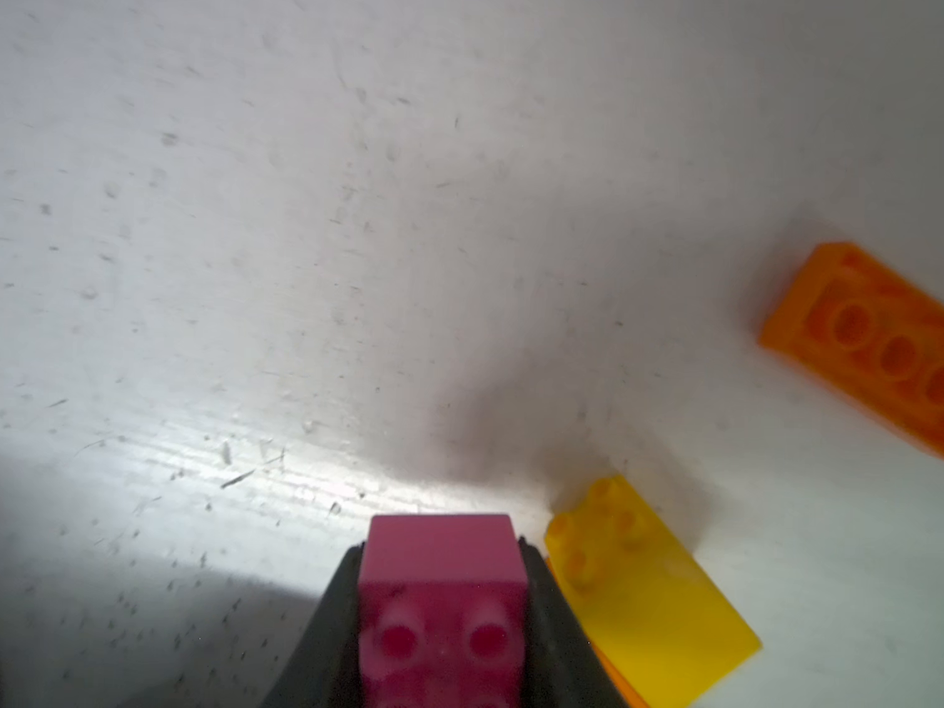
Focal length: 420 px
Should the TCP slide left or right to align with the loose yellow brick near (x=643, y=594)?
Right.
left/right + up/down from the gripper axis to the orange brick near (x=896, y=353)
Right: 0.128 m, up: 0.028 m.
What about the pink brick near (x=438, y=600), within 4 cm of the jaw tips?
Yes.
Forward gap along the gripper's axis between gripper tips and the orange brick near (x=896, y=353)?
Roughly 0.038 m.
